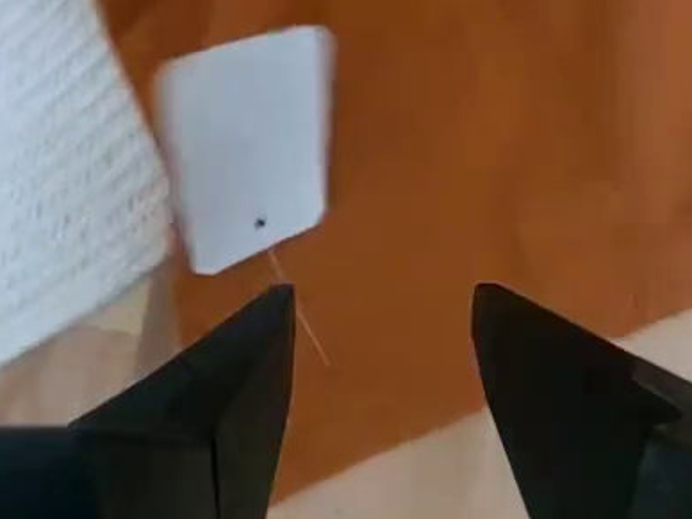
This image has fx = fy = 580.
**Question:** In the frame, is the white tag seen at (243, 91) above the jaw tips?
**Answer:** Yes.

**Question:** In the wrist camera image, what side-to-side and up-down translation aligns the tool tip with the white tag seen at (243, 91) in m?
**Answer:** 0.031 m to the left and 0.032 m up.

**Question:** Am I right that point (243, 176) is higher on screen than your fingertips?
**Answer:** Yes.

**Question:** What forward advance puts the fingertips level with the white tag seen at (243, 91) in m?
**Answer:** 0.041 m.

